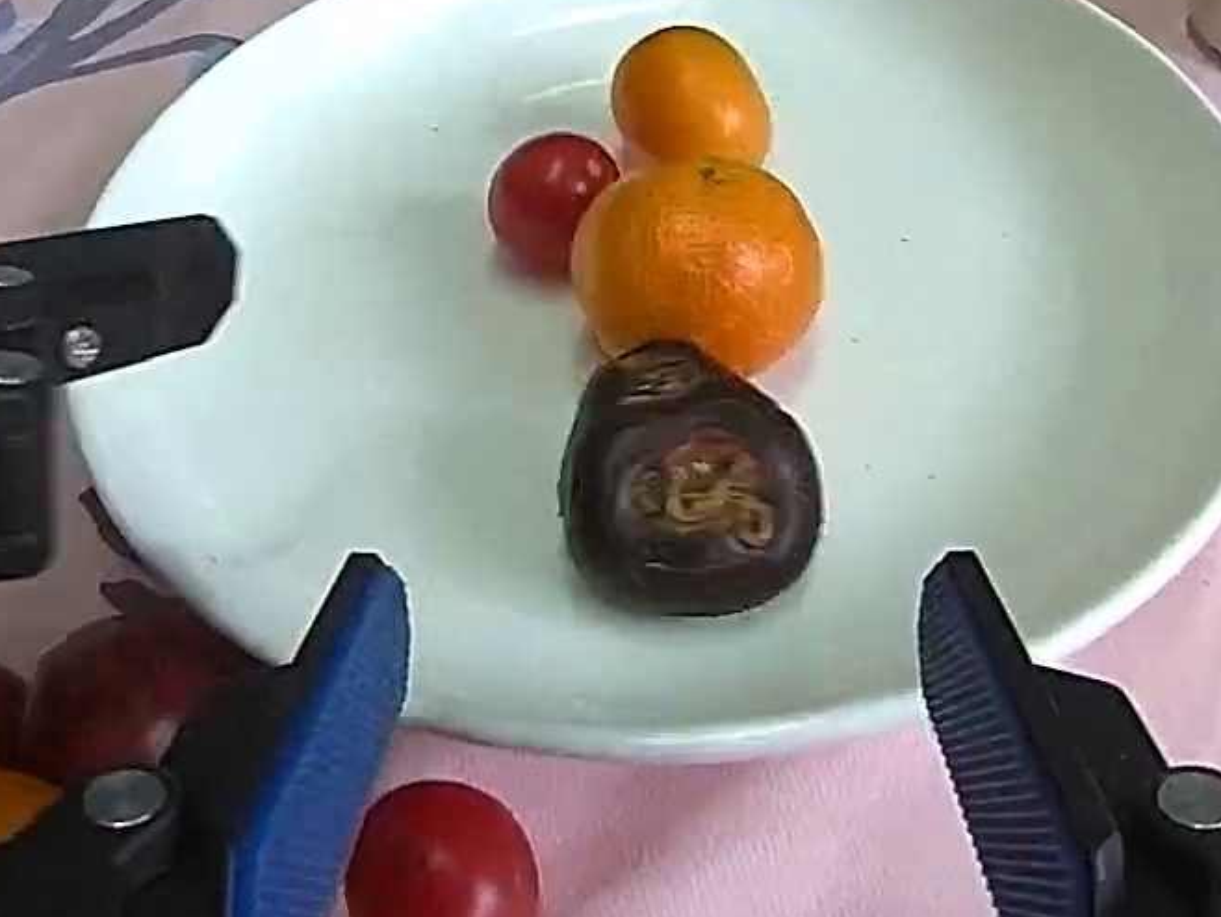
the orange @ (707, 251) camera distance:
20.1 centimetres
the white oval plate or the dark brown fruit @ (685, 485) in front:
The dark brown fruit
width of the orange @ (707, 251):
4.6 centimetres
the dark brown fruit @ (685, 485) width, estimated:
4.2 centimetres
